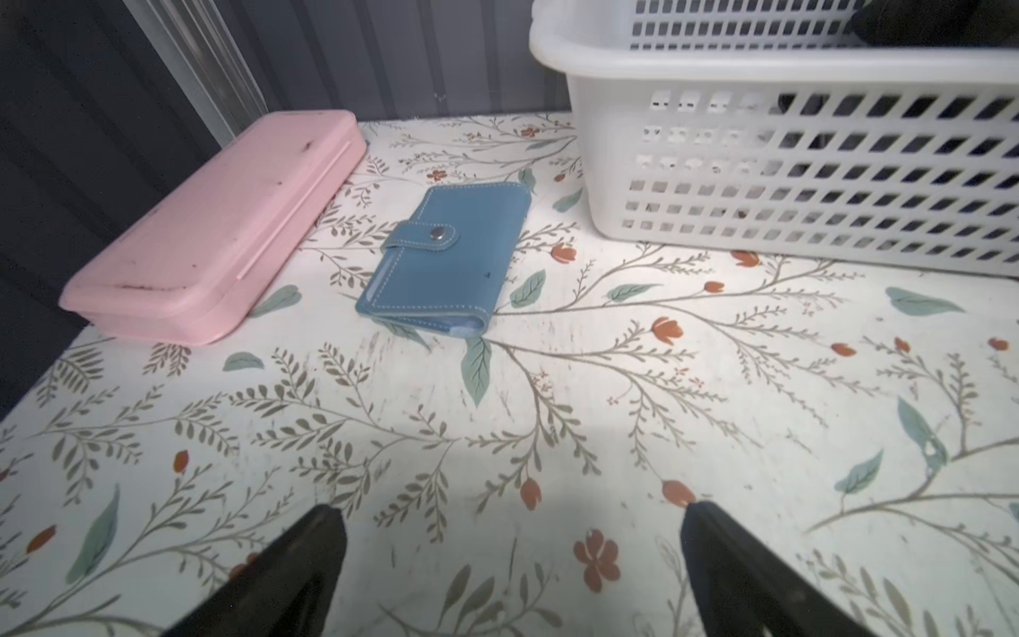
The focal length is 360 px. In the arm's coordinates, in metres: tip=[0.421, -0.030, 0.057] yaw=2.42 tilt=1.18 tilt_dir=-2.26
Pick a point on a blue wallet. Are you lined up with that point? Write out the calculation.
Blue wallet: at (433, 288)
Going straight down, the gripper lands at: (518, 552)
Error right in the image ≈ -0.040 m
Error up in the image ≈ 0.106 m
Image right, in the arm's axes = (cos(yaw), sin(yaw)) = (cos(2.42), sin(2.42)) = (-0.751, 0.661)
Image up, in the arm's axes = (-sin(yaw), cos(yaw)) = (-0.661, -0.751)
Move = error right × image right + error up × image up = -0.040 × (-0.751, 0.661) + 0.106 × (-0.661, -0.751) = (-0.040, -0.106) m
New position = tip + move = (0.421, -0.030) + (-0.040, -0.106) = (0.381, -0.136) m
Distance to move = √((-0.040)² + (-0.106)²) = 0.113 m
Lined up (within 0.02 m)? 0.113 ≥ 0.02, so no
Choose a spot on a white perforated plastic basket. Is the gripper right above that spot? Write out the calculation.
White perforated plastic basket: at (766, 136)
Going straight down, the gripper lands at: (518, 552)
Error right in the image ≈ 0.110 m
Error up in the image ≈ 0.125 m
Image right, in the arm's axes = (cos(yaw), sin(yaw)) = (cos(2.42), sin(2.42)) = (-0.751, 0.661)
Image up, in the arm's axes = (-sin(yaw), cos(yaw)) = (-0.661, -0.751)
Move = error right × image right + error up × image up = 0.110 × (-0.751, 0.661) + 0.125 × (-0.661, -0.751) = (-0.165, -0.021) m
New position = tip + move = (0.421, -0.030) + (-0.165, -0.021) = (0.256, -0.051) m
Distance to move = √((-0.165)² + (-0.021)²) = 0.166 m
Lined up (within 0.02 m)? 0.166 ≥ 0.02, so no
